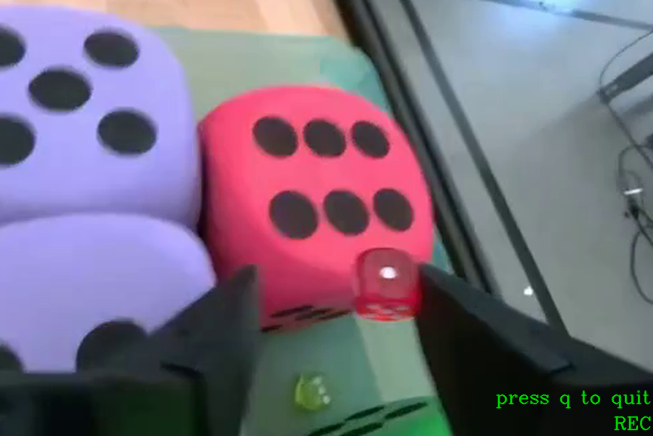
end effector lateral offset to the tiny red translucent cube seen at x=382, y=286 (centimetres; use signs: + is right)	+0.9
